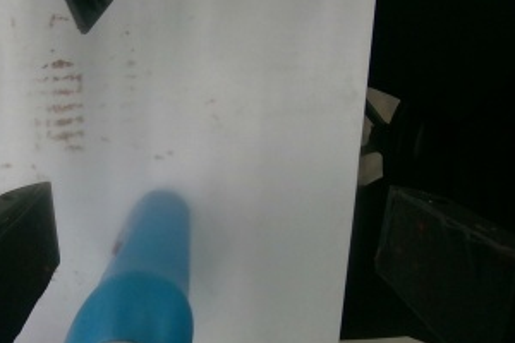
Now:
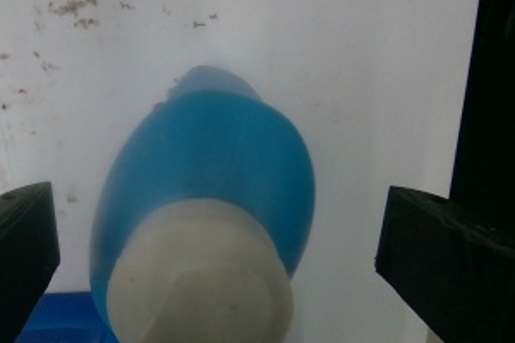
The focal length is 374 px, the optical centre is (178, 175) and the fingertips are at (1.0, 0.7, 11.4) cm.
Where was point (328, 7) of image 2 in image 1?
[257, 150]
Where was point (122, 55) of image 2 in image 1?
[99, 174]
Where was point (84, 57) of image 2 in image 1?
[70, 173]
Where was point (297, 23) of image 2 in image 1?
[233, 161]
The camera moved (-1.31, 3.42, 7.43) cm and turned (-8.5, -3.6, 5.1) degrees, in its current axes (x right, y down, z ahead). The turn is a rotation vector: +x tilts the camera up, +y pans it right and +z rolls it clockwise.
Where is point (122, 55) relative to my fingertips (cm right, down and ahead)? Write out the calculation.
Same point in image 1: (99, 174)
Lens distortion: small
Without the rotation = (99, 174) rotated by (8.5, 3.6, -5.1) degrees = (120, 124)
Parallax in y = 124 - 55 = 69 px
Pixels from centre = 124 - 175 = -51 px
Depth = (focal length * move down - pixels from centre * move ahead) / parallax = (374 * 3.42 - (-51) * 7.43) / 69 = (1279.08 - (-378.93)) / 69 = 1658.01 / 69 = 24.0 cm
Right of the camera = (x - centre x) * depth / focal length = (122 - 178) * 24.0 / 374 = -3.6 cm
Down from the camera = (y - centre y) * depth / focal length = (55 - 175) * 24.0 / 374 = -7.7 cm
Offset = (right, down, depth) - fingertips = (-3.6, -7.7, 24.0) - (1.0, 0.7, 11.4) = (-4.6, -8.4, 12.6) cm
Between the fingers? no
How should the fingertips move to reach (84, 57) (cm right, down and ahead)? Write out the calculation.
Same point in image 1: (70, 173)
Lens distortion: small
Without the rotation = (70, 173) rotated by (8.5, 3.6, -5.1) degrees = (92, 126)
Parallax in y = 126 - 57 = 69 px
Pixels from centre = 126 - 175 = -49 px
Depth = (focal length * move down - pixels from centre * move ahead) / parallax = (374 * 3.42 - (-49) * 7.43) / 69 = (1279.08 - (-364.07)) / 69 = 1643.15 / 69 = 23.8 cm
Right of the camera = (x - centre x) * depth / focal length = (84 - 178) * 23.8 / 374 = -6.0 cm
Down from the camera = (y - centre y) * depth / focal length = (57 - 175) * 23.8 / 374 = -7.5 cm
Offset = (right, down, depth) - fingertips = (-6.0, -7.5, 23.8) - (1.0, 0.7, 11.4) = (-7.0, -8.2, 12.4) cm
Between the fingers? no
